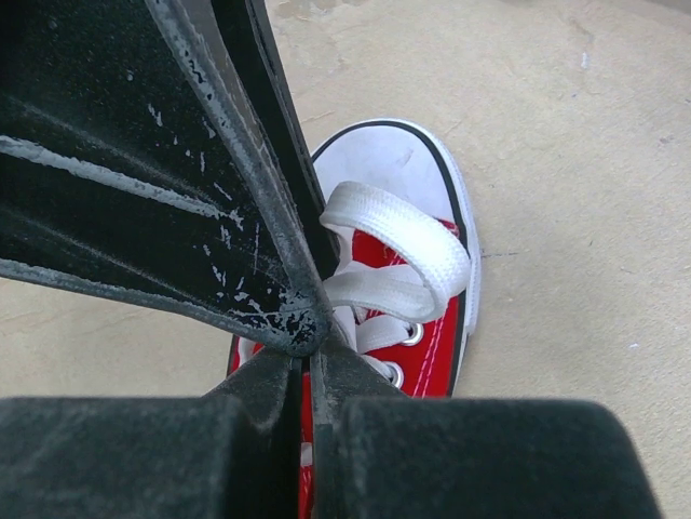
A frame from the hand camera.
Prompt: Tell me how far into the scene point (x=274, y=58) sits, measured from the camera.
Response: 11 centimeters

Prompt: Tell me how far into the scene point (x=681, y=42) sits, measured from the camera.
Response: 22 centimeters

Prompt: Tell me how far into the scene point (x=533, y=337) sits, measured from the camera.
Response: 18 centimeters

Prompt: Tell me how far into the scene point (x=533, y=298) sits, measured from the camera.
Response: 19 centimeters

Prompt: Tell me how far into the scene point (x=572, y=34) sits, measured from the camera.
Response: 23 centimeters

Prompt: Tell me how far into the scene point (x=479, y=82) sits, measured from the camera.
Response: 23 centimeters

